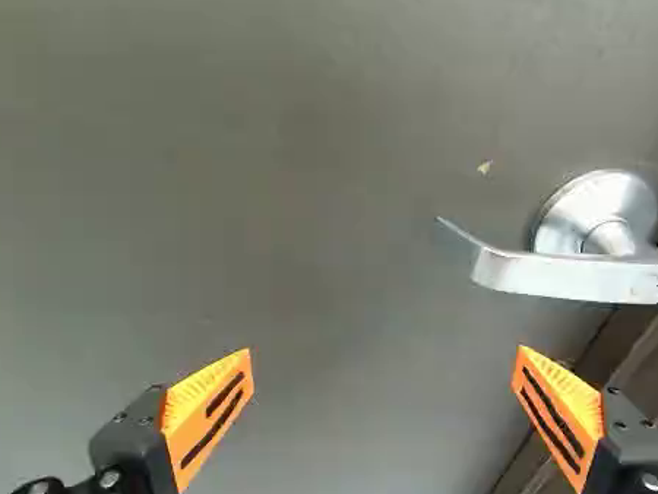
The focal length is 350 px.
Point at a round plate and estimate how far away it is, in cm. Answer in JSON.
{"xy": [600, 198], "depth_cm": 23.1}
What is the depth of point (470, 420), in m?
0.37
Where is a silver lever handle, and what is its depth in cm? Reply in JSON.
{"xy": [579, 260], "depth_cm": 18.7}
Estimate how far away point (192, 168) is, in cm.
21.0
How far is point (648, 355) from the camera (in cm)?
27.4
